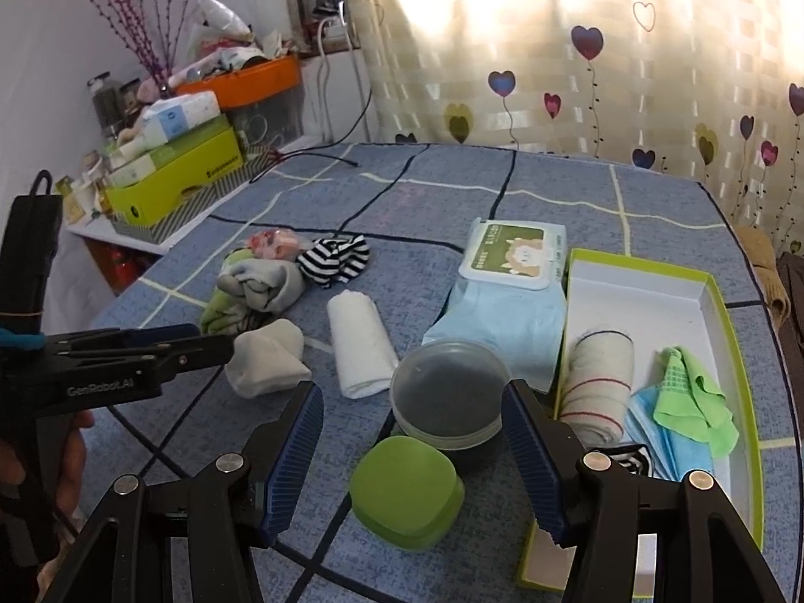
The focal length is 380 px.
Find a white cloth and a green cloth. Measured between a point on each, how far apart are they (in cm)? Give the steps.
White cloth: pixel (361, 345), depth ≈ 28.5 cm
Green cloth: pixel (690, 405), depth ≈ 17.9 cm
Difference across the image ≈ 21.6 cm
Depth difference = 28.5 - 17.9 = 10.6 cm
Straight-line distance = √(difference across the image² + depth difference²) = √(21.6² + 10.6²) = 24.1 cm
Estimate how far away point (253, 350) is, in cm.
24.7
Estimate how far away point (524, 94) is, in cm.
56.3
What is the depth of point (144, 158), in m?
0.511
